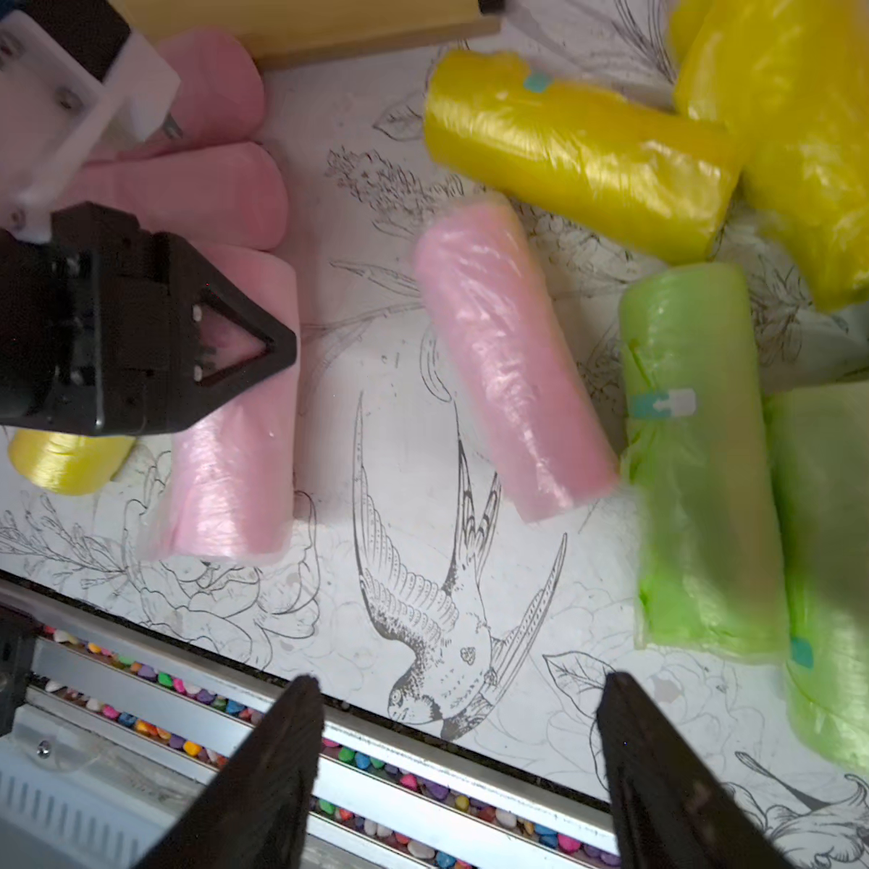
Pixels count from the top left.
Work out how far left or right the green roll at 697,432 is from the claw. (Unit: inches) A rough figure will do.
Roughly 4 inches right.
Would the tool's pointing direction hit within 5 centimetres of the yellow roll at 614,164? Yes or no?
No.
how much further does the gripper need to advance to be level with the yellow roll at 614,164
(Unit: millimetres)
161 millimetres more.
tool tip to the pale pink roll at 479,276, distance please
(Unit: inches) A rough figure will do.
Approximately 6 inches.
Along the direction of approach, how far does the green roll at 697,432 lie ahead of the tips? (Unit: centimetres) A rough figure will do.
Approx. 11 centimetres.
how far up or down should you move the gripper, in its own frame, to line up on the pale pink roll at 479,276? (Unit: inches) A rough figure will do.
Go 2 inches up.
